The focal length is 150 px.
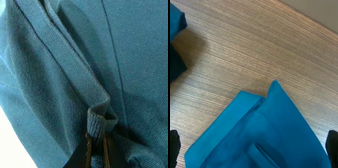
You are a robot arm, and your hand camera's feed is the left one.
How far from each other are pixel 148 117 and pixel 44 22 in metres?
0.116

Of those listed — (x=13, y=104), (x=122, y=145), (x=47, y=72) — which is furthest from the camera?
(x=13, y=104)

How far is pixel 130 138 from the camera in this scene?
0.381 ft

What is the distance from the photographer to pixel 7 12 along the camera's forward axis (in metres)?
0.139

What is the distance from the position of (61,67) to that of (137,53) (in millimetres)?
64

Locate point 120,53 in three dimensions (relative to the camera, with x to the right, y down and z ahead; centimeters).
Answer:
(3.0, -2.5, 12.2)

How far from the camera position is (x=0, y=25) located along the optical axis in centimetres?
15.1

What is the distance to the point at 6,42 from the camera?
0.148 meters

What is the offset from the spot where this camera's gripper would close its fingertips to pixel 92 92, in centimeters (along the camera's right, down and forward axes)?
(-0.3, -2.8, 2.5)

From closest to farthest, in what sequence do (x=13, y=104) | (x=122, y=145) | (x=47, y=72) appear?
(x=122, y=145) → (x=47, y=72) → (x=13, y=104)

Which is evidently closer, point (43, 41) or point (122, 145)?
point (122, 145)

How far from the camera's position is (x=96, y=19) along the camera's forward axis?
5.21 inches

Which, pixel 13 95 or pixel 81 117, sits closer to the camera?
pixel 81 117

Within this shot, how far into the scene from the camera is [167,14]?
107 mm

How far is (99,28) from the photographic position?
13.1 cm

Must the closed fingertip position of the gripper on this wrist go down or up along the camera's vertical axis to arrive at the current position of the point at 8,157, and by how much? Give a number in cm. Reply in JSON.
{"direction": "down", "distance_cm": 5.5}

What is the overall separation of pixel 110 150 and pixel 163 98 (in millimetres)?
63

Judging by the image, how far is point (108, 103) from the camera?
116mm

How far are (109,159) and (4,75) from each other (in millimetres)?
143

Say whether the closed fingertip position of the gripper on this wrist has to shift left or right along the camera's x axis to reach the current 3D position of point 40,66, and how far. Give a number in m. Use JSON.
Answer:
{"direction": "left", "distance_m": 0.047}

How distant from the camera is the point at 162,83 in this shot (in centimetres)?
10.7

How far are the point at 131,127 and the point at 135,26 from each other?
7.9 centimetres

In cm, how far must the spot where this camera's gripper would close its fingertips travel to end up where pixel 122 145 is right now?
2.7

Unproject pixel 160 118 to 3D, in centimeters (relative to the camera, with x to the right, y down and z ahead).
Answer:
(5.7, 2.6, 10.7)

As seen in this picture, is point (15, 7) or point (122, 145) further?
point (15, 7)

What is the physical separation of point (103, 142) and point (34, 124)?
3.37 inches

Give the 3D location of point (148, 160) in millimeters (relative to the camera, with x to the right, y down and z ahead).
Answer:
(47, 56, 107)
